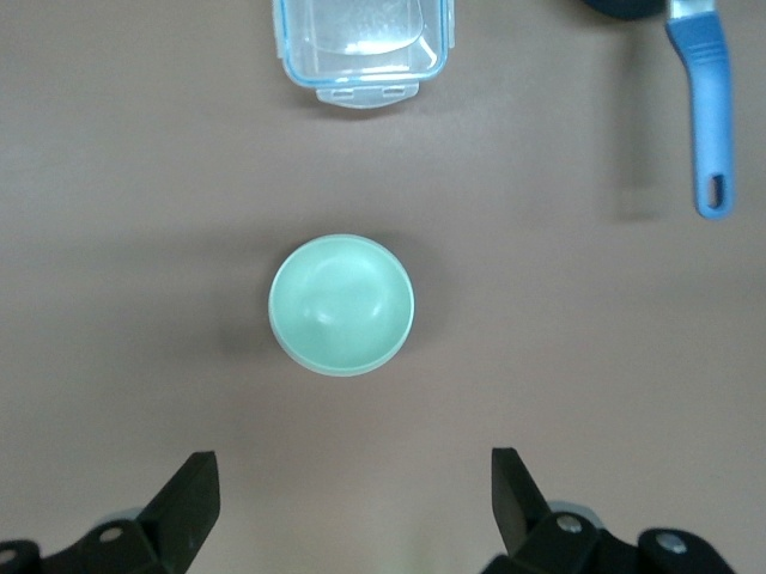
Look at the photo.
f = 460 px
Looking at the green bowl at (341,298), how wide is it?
Best guess: 5.5 inches.

